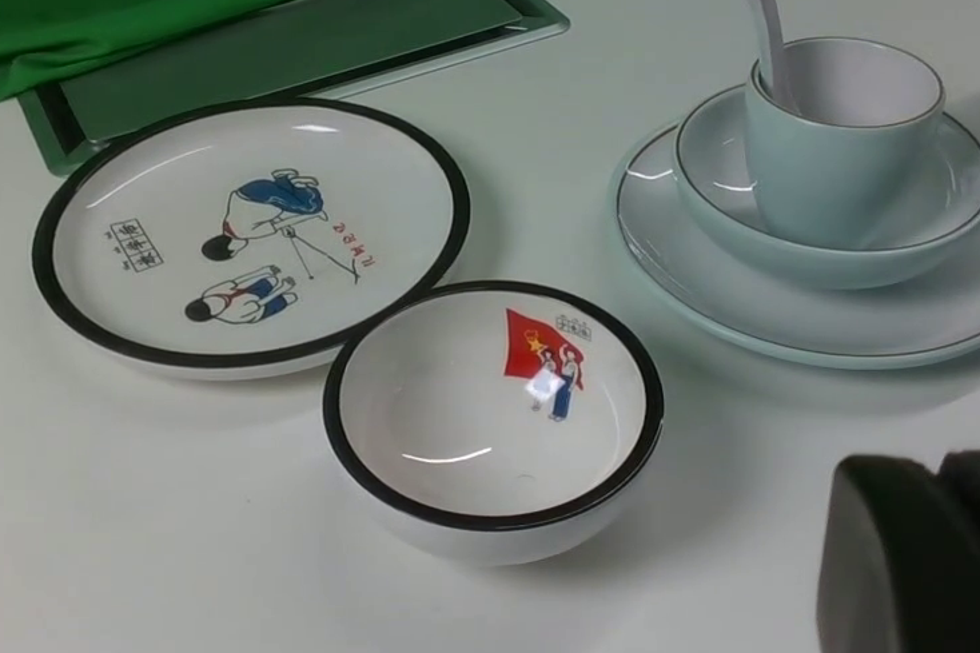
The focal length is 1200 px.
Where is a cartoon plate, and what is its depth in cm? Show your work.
Pixel: (266, 218)
Edge pixels: (33, 266), (468, 215)
Span in the image = √((468 - 33)² + (266 - 215)²) = 438 px
Actual span ≈ 19.0 cm
Depth = focal length · actual span / span in the image = 1200 · 19.0 / 438 = 52.1 cm
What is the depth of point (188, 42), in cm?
69.8
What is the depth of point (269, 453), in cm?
46.4
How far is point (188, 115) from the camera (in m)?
0.601
